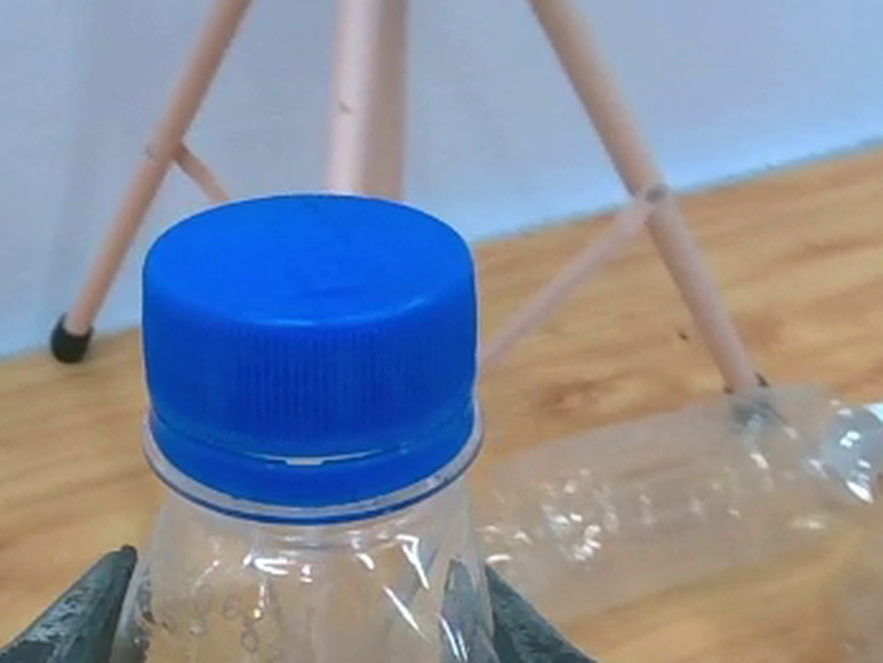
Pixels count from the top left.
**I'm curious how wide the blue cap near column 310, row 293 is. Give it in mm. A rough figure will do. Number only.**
27

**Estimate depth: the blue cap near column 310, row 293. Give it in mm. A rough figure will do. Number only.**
85

